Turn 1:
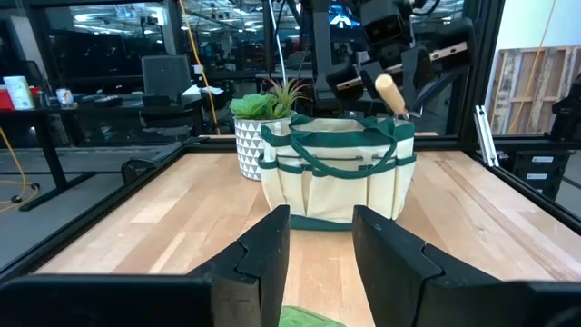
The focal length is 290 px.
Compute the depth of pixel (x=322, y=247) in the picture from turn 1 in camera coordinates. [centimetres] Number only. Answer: 39.5
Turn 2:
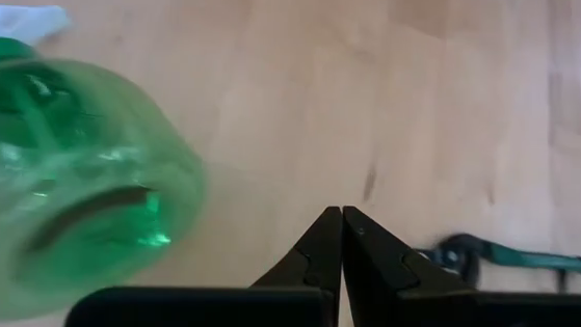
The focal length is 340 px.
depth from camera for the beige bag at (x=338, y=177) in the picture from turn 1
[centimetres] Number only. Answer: 37.2
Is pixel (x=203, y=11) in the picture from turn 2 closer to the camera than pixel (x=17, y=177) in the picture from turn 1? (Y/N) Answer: Y
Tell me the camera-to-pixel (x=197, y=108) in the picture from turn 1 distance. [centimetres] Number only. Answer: 222.4
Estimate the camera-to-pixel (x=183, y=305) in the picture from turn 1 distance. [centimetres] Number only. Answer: 3.6
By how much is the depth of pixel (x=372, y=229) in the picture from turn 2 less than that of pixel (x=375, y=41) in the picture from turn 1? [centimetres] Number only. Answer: 30.7
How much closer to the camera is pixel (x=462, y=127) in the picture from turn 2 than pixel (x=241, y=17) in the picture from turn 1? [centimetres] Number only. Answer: 298.3
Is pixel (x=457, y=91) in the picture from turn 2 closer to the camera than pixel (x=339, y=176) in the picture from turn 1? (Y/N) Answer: Y
